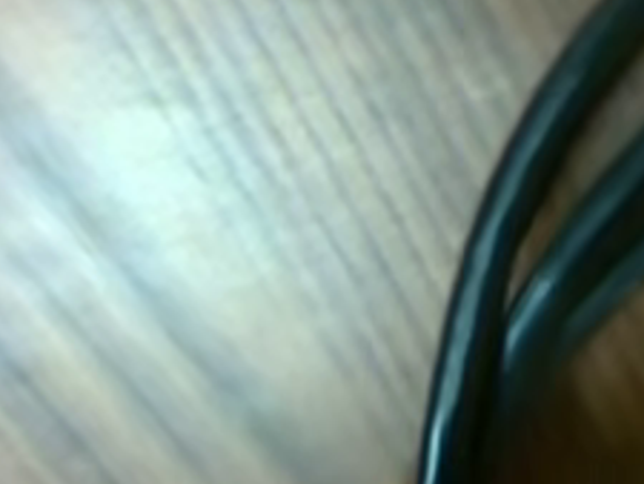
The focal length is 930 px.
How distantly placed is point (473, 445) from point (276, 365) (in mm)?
23

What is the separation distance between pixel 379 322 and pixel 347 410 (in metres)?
0.011

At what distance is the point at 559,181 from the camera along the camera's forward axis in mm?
81

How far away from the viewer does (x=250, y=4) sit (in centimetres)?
8.8

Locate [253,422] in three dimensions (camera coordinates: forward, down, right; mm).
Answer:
(104, 20, -7)

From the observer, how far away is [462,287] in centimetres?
8.6

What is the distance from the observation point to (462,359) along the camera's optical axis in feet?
0.285

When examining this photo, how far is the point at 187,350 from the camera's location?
10.4 cm

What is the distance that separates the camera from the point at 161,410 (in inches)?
4.24

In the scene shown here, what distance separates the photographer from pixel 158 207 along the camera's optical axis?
9.9 centimetres

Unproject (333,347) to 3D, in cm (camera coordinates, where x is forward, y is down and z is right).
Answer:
(9.7, 1.1, 0.2)

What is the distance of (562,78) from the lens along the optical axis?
7.8cm

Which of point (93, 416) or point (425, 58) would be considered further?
point (93, 416)

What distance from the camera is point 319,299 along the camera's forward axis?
0.095 metres

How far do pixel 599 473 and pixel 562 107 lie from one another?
0.037 m

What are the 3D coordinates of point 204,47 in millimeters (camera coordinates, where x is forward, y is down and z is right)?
(91, -19, -11)

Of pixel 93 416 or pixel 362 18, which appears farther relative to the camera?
pixel 93 416

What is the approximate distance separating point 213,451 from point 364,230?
33 millimetres
